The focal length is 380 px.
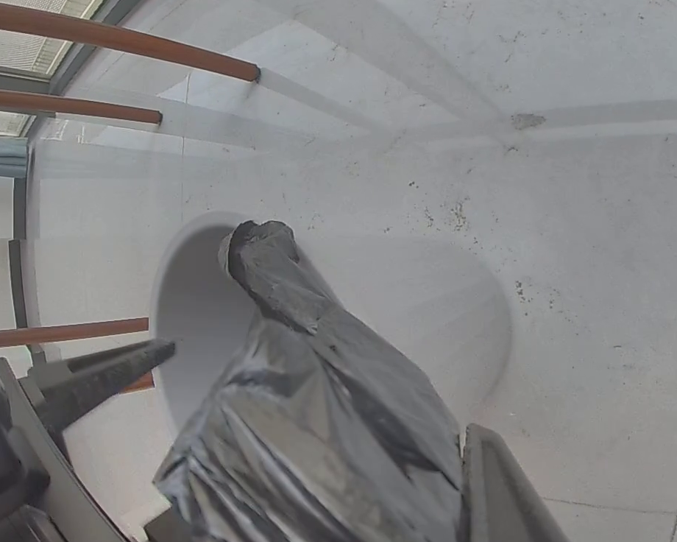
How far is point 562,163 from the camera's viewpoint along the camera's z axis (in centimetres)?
29.7

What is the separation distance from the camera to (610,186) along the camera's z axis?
0.271 m

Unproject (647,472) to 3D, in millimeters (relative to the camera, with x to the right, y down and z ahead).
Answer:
(280, 209, 267)

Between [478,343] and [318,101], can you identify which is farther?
[318,101]

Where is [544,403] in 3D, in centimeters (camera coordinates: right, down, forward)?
(19.5, 13.7, 33.3)

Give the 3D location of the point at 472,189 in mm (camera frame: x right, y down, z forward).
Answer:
(131, -82, 360)

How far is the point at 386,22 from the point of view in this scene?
41.0cm

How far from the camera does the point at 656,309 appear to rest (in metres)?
0.254

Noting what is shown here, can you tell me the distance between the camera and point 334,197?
479mm

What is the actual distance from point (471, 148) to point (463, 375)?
240 mm

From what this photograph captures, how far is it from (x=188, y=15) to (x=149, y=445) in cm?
104.3

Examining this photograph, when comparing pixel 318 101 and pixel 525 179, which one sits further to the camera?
pixel 318 101

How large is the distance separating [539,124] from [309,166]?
29.8 centimetres

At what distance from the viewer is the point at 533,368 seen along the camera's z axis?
0.337 metres

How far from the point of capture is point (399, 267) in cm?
42.6

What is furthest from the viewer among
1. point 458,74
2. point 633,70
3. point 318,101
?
point 318,101

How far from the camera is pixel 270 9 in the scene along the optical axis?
55.1cm

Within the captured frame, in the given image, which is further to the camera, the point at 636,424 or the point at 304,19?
the point at 304,19

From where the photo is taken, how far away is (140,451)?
107.3cm

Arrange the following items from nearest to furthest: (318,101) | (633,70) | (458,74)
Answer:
(633,70) < (458,74) < (318,101)

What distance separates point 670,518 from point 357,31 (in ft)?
2.196

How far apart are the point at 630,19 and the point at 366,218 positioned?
1.160ft

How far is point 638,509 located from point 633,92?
0.417 m
